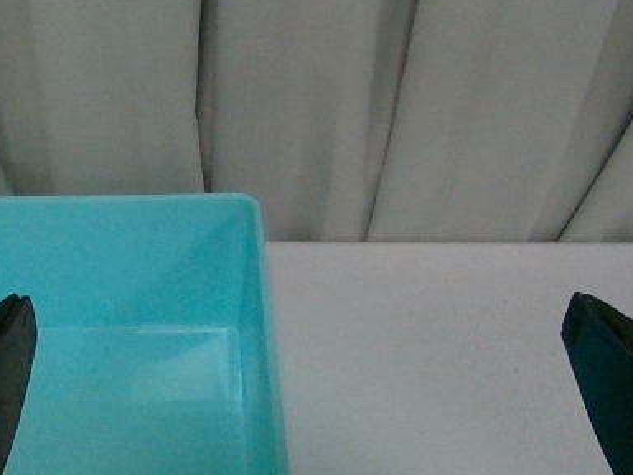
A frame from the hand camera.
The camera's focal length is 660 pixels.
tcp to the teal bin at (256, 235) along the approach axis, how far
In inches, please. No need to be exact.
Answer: about 8 inches
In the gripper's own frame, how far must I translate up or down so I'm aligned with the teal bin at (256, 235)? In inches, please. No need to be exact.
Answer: down 6 inches
